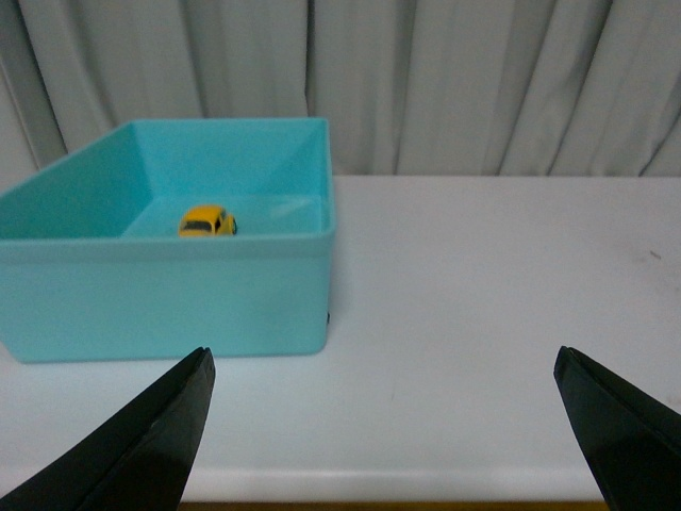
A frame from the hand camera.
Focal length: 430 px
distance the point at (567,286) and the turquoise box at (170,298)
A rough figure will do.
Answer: 38 centimetres
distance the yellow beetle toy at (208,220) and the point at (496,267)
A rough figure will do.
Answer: 32 centimetres
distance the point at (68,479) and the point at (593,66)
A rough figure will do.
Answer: 68 centimetres
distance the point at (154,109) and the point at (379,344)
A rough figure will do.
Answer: 45 centimetres
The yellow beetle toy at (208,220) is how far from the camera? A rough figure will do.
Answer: 45 centimetres
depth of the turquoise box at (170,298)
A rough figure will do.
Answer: 29 centimetres
